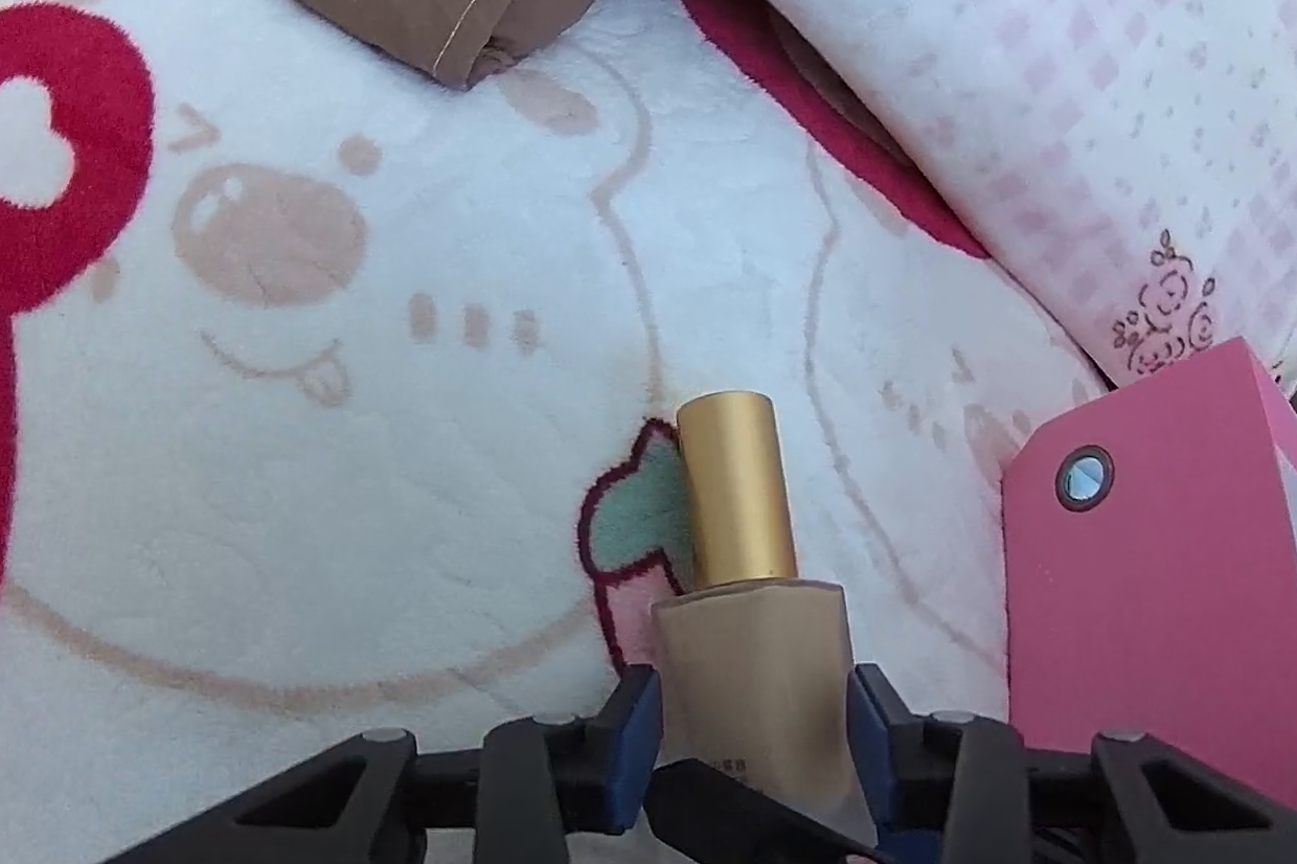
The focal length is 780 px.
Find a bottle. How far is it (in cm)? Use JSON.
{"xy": [753, 653], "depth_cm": 14.3}
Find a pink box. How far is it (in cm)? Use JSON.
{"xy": [1196, 591], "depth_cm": 21.4}
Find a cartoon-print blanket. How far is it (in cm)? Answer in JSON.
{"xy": [300, 360], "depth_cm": 14.5}
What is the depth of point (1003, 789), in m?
0.081
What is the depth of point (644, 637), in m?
0.179
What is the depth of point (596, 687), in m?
0.168
